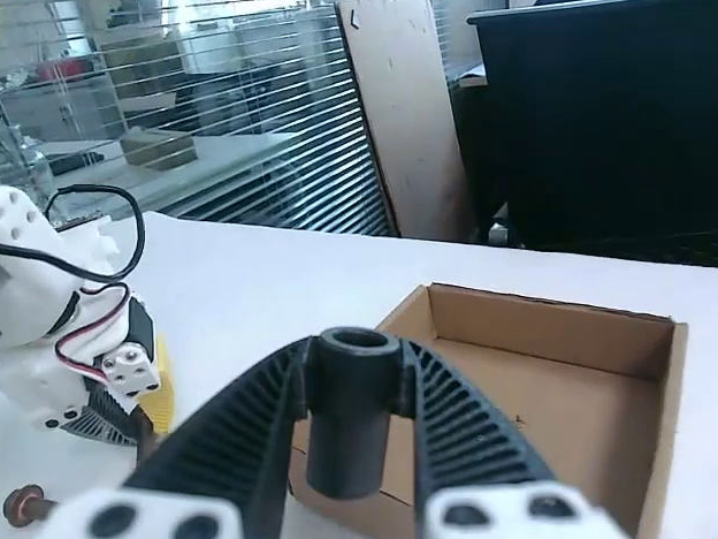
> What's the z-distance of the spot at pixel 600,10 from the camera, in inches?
About 20.7 in.
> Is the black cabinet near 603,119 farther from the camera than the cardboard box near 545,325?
yes
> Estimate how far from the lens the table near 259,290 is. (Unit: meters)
I'd estimate 0.468 m.
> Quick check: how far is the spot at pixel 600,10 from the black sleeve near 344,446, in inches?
It comes to 22.2 in.
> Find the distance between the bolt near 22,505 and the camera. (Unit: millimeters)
276 mm.
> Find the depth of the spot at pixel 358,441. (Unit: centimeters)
The camera is 12.3 cm from the spot at pixel 358,441.
